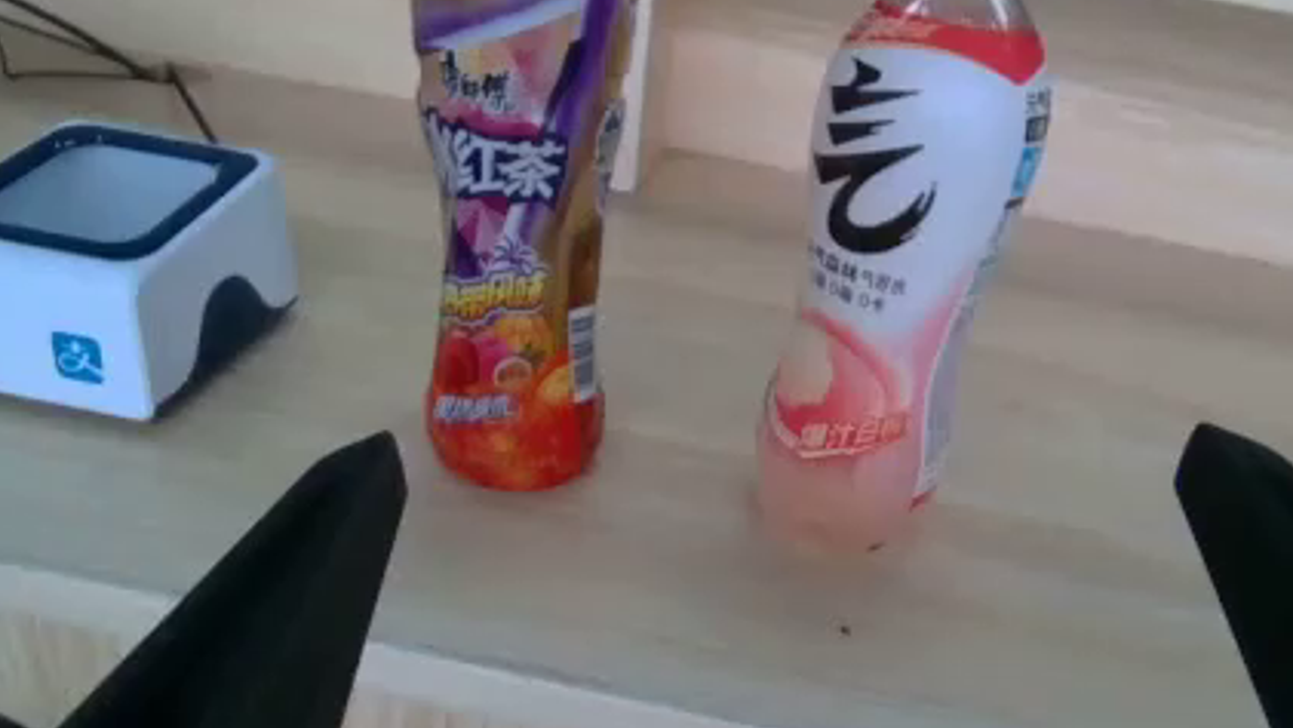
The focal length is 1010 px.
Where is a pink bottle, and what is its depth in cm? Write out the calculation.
Location: (907, 262)
Edges: (813, 227), (994, 259)
Size in the image = √((994 − 813)² + (259 − 227)²) = 184 px
Physical size ≈ 5.3 cm
Depth = focal length × physical size / size in the image = 1010 × 5.3 / 184 = 29.1 cm
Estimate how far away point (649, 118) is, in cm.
62.4
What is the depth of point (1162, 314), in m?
0.559
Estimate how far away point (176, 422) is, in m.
0.380
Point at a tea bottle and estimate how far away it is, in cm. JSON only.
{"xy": [514, 228], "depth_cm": 29.9}
